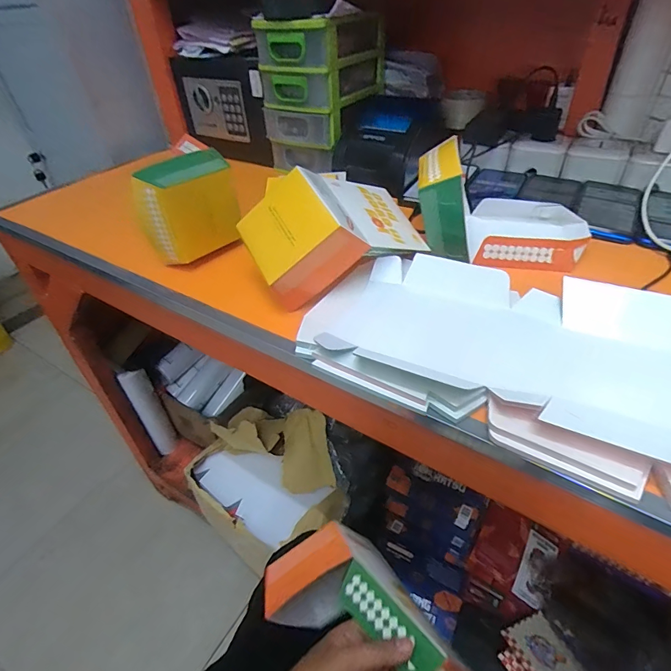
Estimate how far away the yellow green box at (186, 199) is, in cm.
48.3
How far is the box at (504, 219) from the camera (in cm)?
46.1
